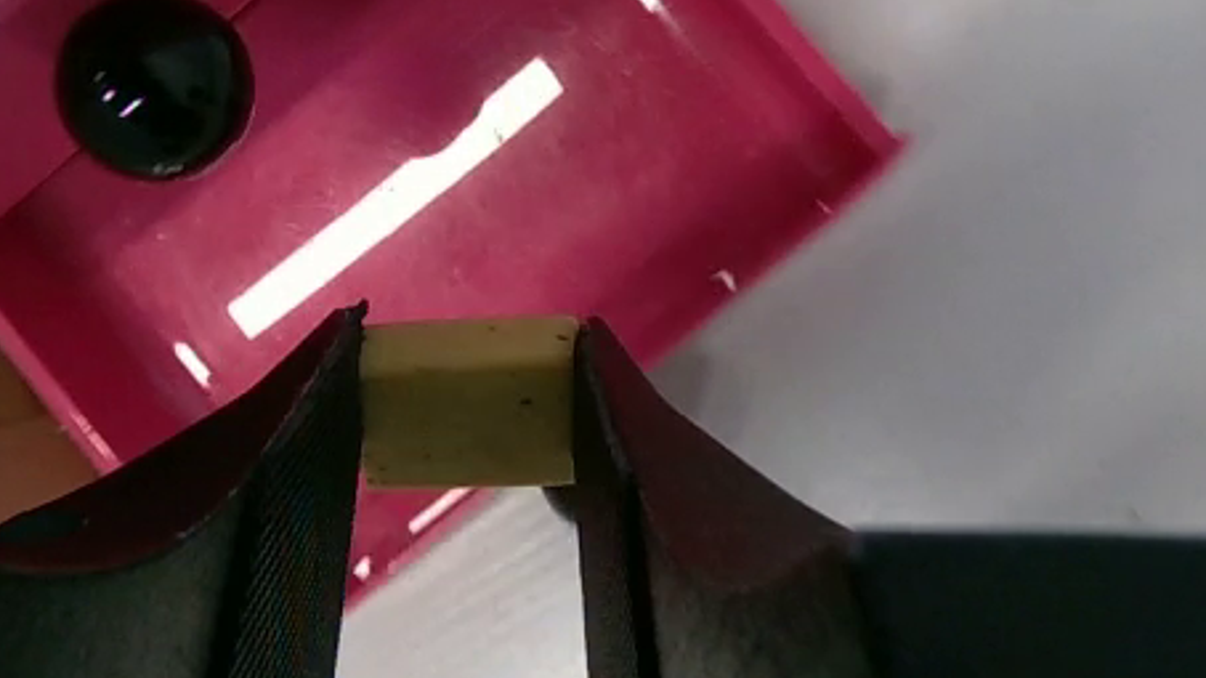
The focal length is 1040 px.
the round black knob at (152, 81) measured width - 28 mm
distance from camera to the round black knob at (152, 81) - 158 mm
